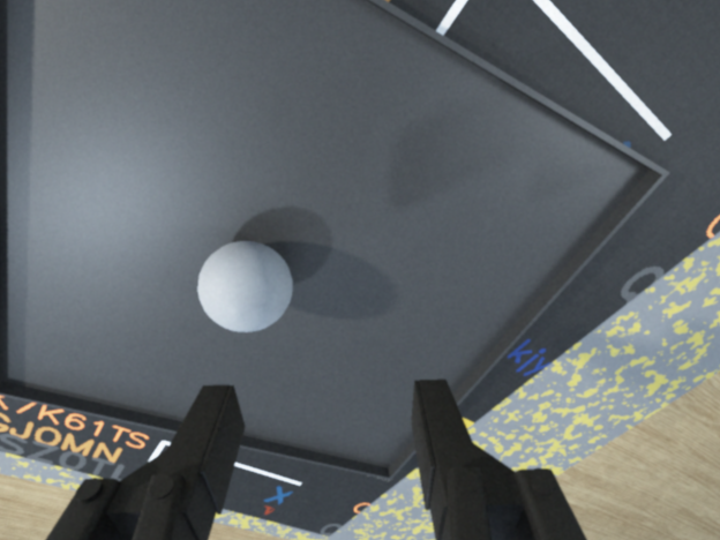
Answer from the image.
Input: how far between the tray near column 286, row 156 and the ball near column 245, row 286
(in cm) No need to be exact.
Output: 6
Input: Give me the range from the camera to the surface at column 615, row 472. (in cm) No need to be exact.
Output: 176
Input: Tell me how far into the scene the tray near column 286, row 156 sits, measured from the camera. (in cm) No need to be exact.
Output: 16
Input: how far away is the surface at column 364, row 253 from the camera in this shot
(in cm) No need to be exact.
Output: 18
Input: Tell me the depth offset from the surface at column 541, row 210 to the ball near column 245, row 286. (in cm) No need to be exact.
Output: -3
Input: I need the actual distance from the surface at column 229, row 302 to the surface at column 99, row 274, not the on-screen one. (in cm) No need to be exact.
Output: 8
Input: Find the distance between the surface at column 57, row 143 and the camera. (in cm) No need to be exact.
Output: 15
